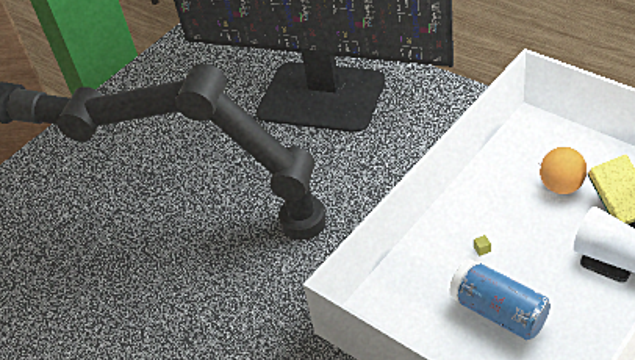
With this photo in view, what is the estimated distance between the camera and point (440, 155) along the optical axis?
1381 millimetres

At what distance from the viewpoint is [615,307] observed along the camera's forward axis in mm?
1253

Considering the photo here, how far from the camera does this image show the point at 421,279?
52.47 inches

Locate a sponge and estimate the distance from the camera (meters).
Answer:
[621, 190], 1.331 meters

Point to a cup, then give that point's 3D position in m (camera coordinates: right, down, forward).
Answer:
(615, 243), at (0.432, 0.092, 1.253)

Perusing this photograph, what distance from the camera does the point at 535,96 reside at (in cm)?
154.0

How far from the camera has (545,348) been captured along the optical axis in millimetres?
1223

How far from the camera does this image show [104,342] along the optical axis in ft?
4.386

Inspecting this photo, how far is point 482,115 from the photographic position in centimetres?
144.8

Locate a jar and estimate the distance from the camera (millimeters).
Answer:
(499, 299), 1215 millimeters

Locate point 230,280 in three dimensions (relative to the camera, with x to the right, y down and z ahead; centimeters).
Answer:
(-13.6, 15.9, 138.4)

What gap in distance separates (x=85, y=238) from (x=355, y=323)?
549 mm

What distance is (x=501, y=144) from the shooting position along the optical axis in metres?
1.504

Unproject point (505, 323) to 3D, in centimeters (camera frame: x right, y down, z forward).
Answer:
(26.4, 20.0, 121.5)
